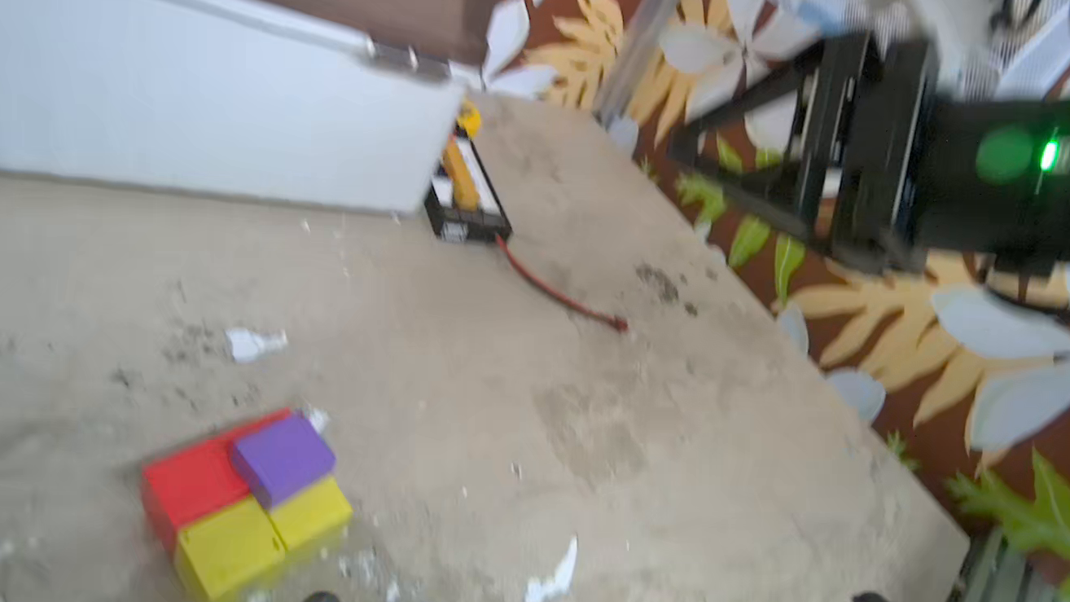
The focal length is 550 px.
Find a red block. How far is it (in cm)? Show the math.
Location: (193, 483)
Edge pixels: (199, 442), (242, 499)
Span in the image = sqrt((242 - 199)**2 + (499 - 442)**2) = 71 px
True span ~ 3.1 cm
Depth = focal length * true span / span in the image = 550 * 3.1 / 71 = 24.0 cm
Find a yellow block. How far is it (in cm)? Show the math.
Location: (231, 548)
Edge pixels: (209, 516), (245, 589)
Span in the image = sqrt((245 - 209)**2 + (589 - 516)**2) = 81 px
True span ~ 3.2 cm
Depth = focal length * true span / span in the image = 550 * 3.2 / 81 = 21.7 cm
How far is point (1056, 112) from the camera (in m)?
0.181
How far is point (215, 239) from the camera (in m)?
0.350
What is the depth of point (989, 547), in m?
0.569
